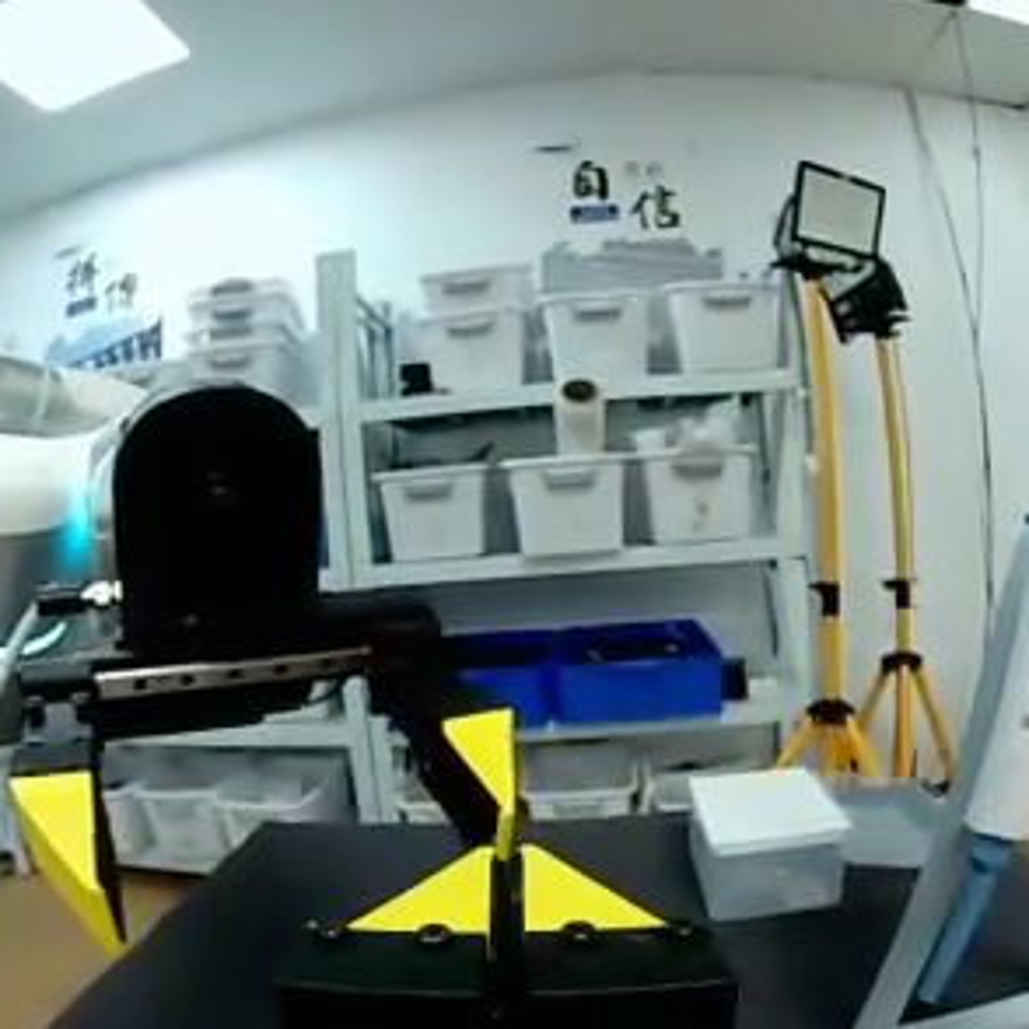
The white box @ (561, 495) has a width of 0.8 ft.
